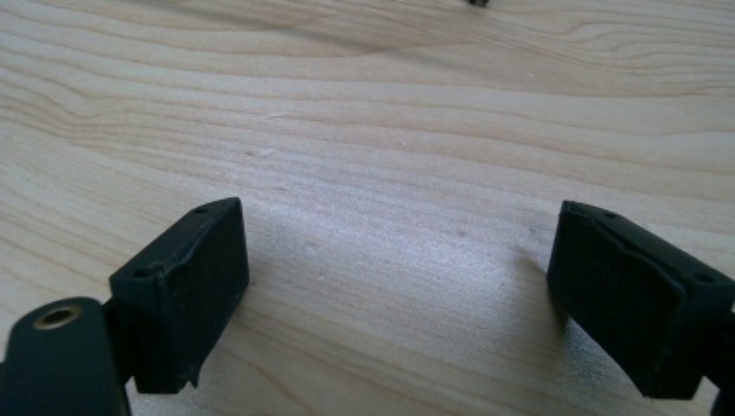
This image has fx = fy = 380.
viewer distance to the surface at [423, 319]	9.6 cm.
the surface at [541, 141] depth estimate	12.2 cm.
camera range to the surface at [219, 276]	7.6 cm.
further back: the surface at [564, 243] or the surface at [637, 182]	The surface at [637, 182].
